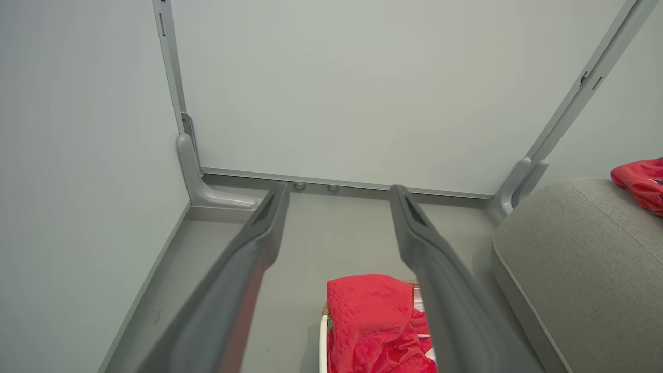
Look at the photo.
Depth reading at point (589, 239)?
~40.9 centimeters.
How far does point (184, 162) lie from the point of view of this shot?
~52.7 centimeters.
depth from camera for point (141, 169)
~39.5 centimeters.
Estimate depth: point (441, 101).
~63.1 centimeters.
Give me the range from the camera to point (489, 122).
~67.6 centimeters.
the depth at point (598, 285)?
~37.7 centimeters.
